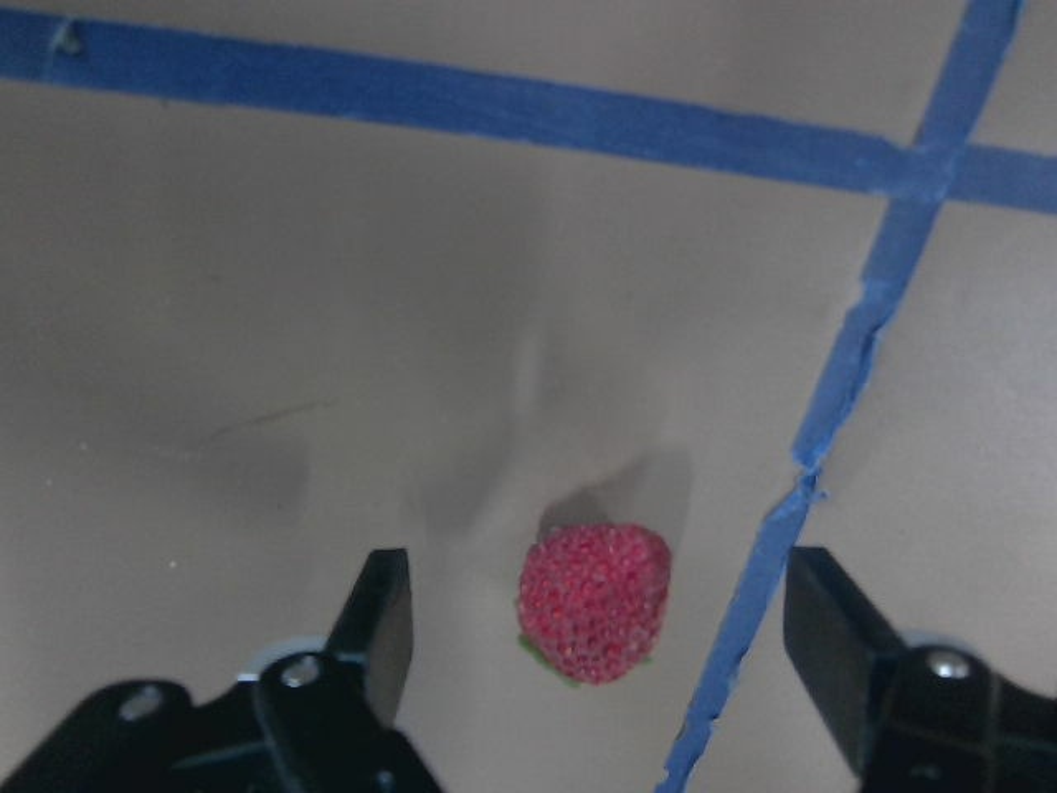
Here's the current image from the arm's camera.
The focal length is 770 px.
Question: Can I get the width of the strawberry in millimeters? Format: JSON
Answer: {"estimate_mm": 28}

